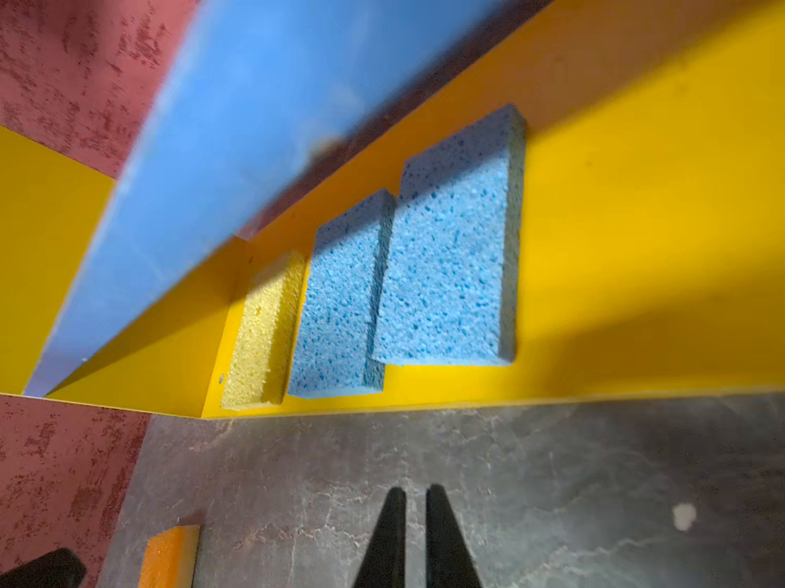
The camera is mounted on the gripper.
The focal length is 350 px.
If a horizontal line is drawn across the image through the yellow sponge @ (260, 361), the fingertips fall below it.
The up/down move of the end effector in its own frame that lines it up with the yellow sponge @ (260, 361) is 7 cm down.
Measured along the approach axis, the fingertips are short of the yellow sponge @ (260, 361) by 16 cm.
